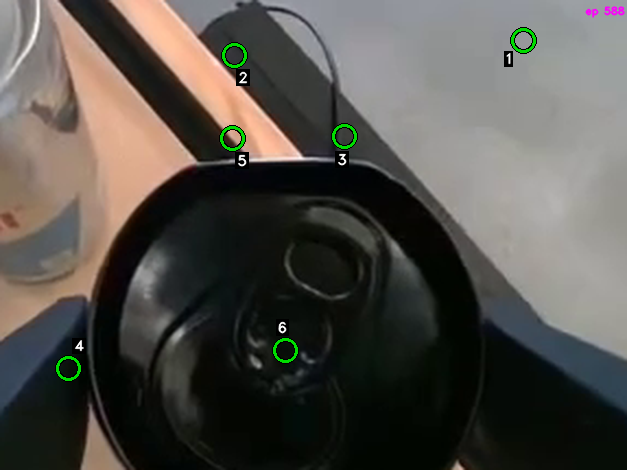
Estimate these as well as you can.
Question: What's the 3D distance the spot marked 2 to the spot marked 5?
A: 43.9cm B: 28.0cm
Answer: A

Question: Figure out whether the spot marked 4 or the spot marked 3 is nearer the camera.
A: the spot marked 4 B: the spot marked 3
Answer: A

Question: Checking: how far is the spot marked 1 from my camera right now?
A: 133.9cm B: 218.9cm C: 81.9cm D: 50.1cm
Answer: A

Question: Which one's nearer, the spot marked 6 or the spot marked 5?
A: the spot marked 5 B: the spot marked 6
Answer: B

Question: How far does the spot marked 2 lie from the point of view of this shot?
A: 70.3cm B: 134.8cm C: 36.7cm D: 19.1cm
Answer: A

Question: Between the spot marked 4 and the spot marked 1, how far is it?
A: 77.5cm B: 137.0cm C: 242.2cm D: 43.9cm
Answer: B

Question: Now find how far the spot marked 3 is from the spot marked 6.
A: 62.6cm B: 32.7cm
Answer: A

